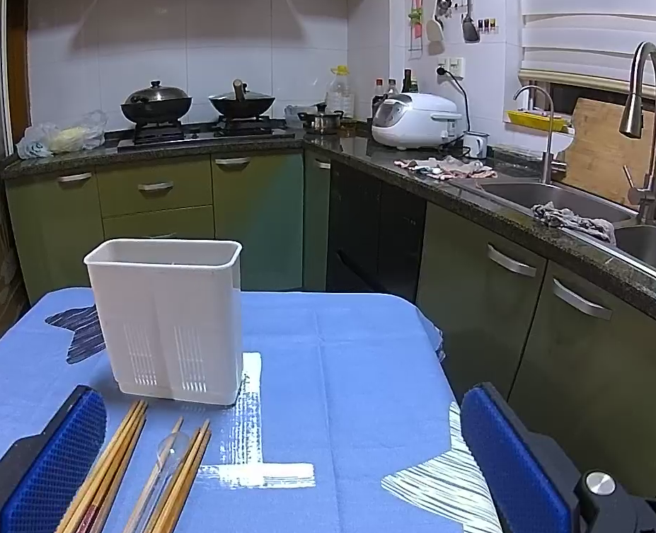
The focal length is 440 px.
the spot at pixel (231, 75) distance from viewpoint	2.1 metres
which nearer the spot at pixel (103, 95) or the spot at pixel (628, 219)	the spot at pixel (628, 219)
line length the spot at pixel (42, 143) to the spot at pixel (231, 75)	1.0 metres
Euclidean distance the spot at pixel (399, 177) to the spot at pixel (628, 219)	0.6 metres
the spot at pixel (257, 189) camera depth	1.8 metres
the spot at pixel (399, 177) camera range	1.2 metres
